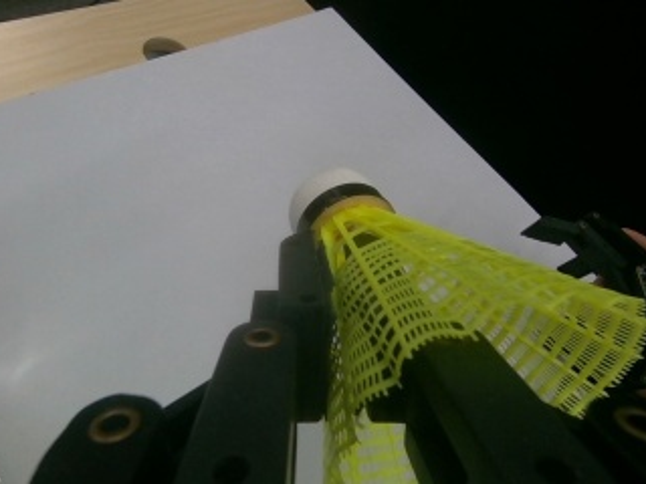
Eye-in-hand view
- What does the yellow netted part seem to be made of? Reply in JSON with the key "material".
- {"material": "plastic"}
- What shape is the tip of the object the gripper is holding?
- Rounded, like a dome
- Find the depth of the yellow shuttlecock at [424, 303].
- The distance between the lens and the yellow shuttlecock at [424, 303] is 8.1 centimeters.
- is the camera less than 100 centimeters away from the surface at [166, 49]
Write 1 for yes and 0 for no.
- 1
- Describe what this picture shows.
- A black gripper holds a yellow shuttlecock with a white tip above a plain white surface, with a strip of light wood behind it.
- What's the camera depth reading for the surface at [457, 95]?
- Seen from the camera, the surface at [457, 95] lies at a depth of 86.8 centimeters.
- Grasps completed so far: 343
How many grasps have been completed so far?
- So far, 343 grasps have been completed.
